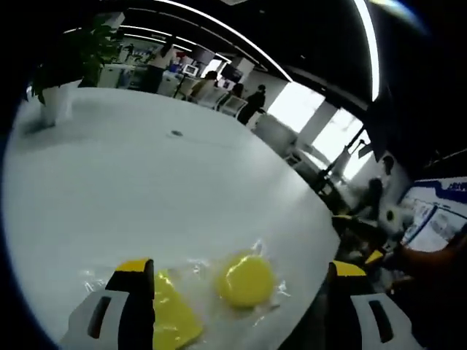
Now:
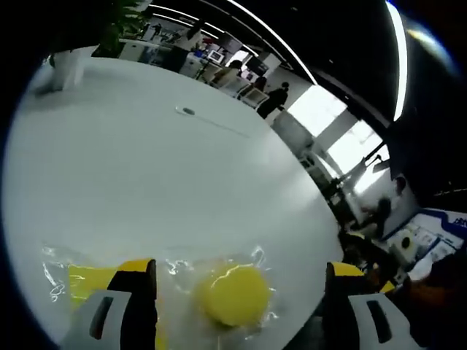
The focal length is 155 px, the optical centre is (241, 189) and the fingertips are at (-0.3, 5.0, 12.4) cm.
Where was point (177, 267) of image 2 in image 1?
[197, 266]
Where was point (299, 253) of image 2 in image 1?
[297, 242]
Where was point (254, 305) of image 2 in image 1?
[264, 288]
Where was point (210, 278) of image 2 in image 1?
[225, 269]
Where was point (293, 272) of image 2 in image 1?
[294, 258]
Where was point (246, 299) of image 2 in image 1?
[257, 282]
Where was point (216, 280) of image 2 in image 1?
[229, 270]
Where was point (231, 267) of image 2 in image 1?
[241, 259]
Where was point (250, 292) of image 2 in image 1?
[259, 276]
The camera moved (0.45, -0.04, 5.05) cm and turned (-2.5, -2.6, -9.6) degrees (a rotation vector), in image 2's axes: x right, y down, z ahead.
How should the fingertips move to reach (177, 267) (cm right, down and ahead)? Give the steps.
Match in image 1: (197, 266)
Lens distortion: too large to triangulate
Depth by eye ~ 15.1 cm
Right of the camera ~ -7.3 cm
Down from the camera ~ 9.0 cm
Offset = (right, down, depth) - fingertips = (-7.3, 9.0, 15.1) - (-0.3, 5.0, 12.4) = (-7.0, 4.0, 2.7) cm
Between the fingers? no
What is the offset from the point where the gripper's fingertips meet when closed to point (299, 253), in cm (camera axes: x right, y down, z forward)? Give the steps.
Match in image 1: (297, 242)
Lens distortion: too large to triangulate
Depth by eye ~ 31.3 cm
Right of the camera ~ 13.2 cm
Down from the camera ~ 14.4 cm
Offset = (right, down, depth) - fingertips = (13.2, 14.4, 31.3) - (-0.3, 5.0, 12.4) = (13.5, 9.4, 18.9) cm
Between the fingers? no
